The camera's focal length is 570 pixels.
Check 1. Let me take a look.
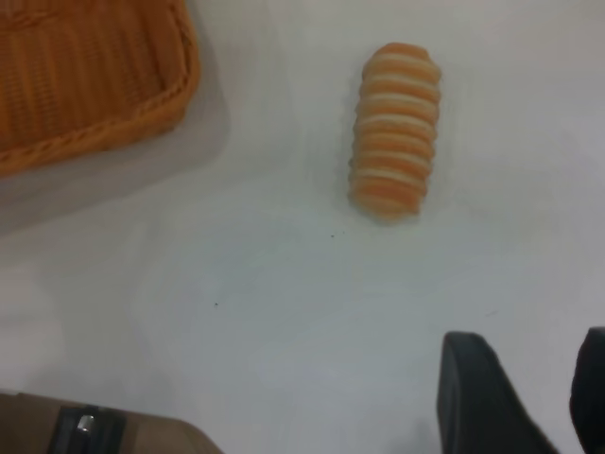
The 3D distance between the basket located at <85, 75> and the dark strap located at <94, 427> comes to 28.9 centimetres.
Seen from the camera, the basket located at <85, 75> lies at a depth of 49.8 centimetres.
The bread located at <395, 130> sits 42.8 centimetres from the camera.
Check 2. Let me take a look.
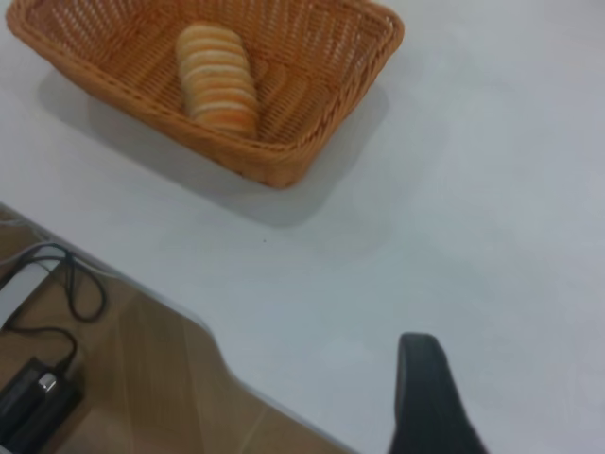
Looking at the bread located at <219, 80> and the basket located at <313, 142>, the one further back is the bread.
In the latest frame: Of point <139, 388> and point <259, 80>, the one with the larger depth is point <139, 388>.
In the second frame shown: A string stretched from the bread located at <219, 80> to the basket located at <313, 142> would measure 12.5 centimetres.
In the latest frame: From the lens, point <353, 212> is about 50.5 centimetres away.
